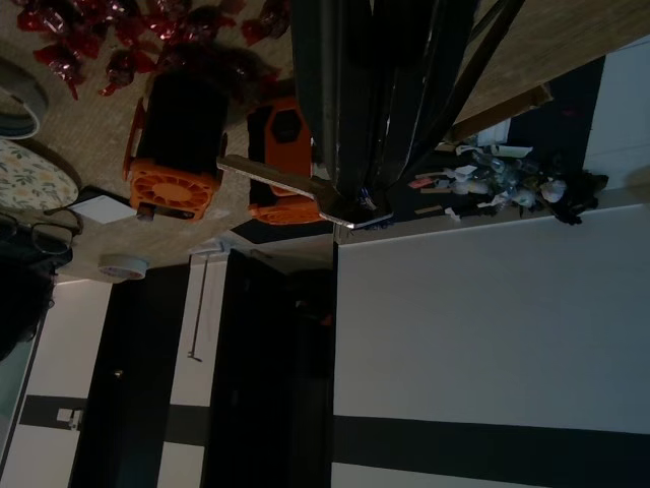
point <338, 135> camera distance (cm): 7.8
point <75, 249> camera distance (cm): 65.5
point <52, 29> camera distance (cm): 24.3
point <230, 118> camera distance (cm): 32.0
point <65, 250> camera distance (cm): 62.8
